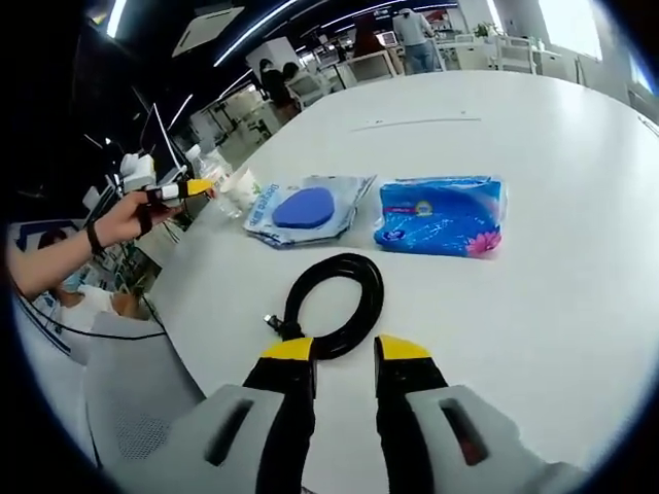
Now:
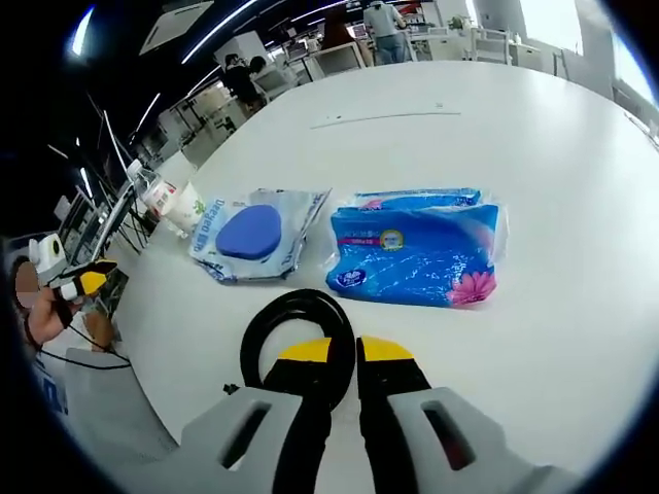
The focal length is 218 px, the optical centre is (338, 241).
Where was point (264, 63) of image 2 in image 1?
[296, 68]
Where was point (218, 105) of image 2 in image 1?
[251, 108]
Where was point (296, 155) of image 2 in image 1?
[341, 151]
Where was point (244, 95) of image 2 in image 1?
[278, 99]
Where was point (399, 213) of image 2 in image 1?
[429, 188]
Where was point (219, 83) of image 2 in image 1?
[251, 87]
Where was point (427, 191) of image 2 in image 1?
[451, 178]
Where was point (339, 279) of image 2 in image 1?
[384, 236]
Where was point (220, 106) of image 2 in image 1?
[253, 109]
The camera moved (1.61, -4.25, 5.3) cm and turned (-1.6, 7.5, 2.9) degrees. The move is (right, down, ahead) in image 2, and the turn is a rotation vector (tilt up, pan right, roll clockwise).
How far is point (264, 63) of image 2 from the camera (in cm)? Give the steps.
In image 1: (296, 68)
Lens distortion: too large to triangulate
Depth by eye ≈ 192.9 cm
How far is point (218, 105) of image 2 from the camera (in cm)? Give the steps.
In image 1: (251, 108)
Lens distortion: too large to triangulate
Depth by eye ≈ 354.8 cm
